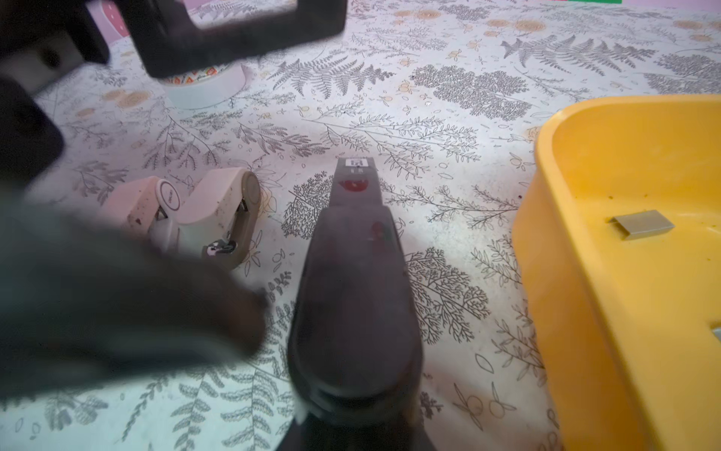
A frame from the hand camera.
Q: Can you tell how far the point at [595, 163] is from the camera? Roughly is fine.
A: 146 mm
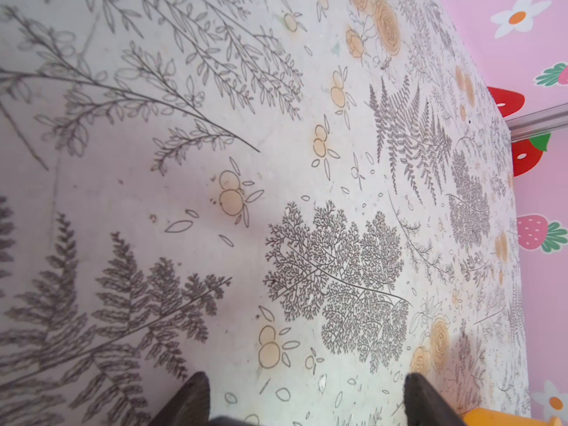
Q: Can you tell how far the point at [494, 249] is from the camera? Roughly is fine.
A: 371 mm
